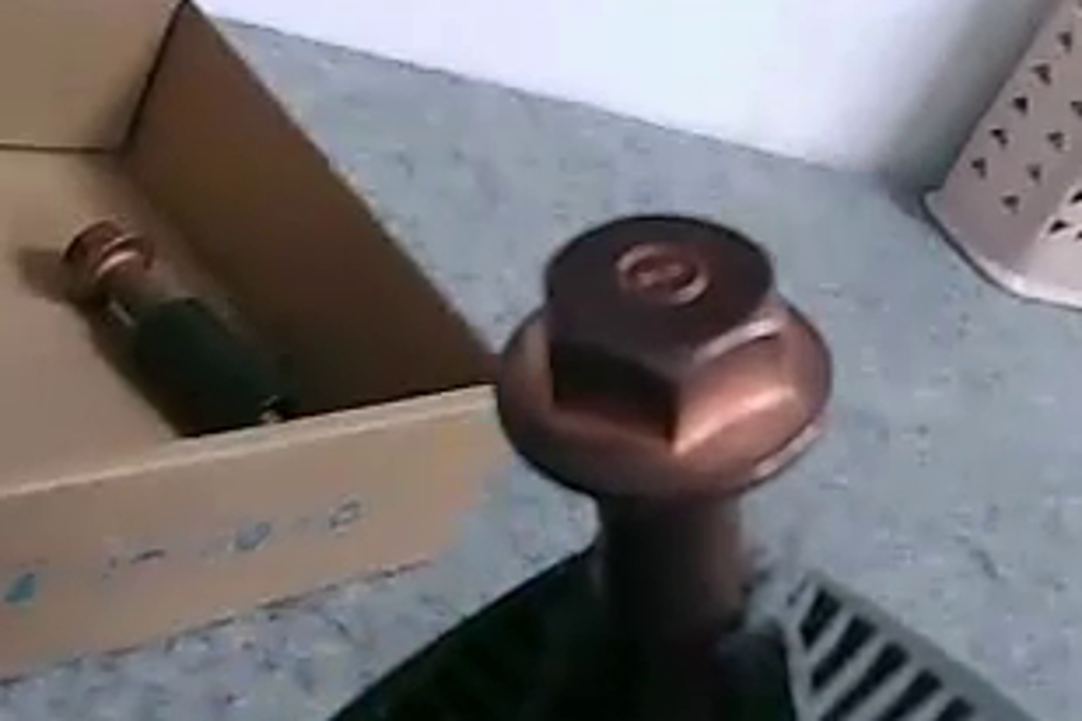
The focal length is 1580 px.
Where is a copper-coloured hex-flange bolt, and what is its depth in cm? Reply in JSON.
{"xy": [211, 379], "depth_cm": 33.5}
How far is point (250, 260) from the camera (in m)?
0.373
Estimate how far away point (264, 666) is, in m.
0.302
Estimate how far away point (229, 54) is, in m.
0.374
